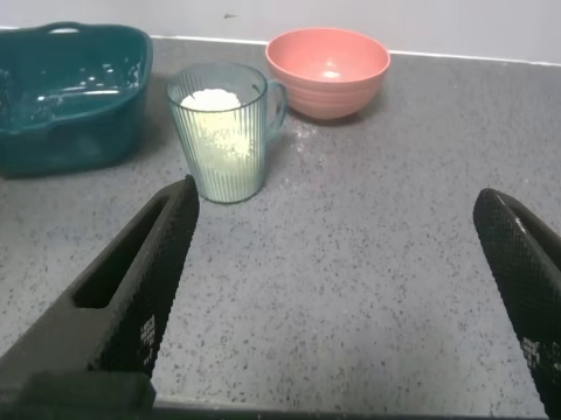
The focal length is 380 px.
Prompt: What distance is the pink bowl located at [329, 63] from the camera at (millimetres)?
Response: 514 millimetres or so.

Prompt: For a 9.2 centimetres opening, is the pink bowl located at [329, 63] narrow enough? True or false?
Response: false

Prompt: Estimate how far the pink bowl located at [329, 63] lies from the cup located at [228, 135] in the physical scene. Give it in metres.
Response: Close to 0.268 metres.

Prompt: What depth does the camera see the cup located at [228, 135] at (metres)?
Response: About 0.307 metres from the camera.

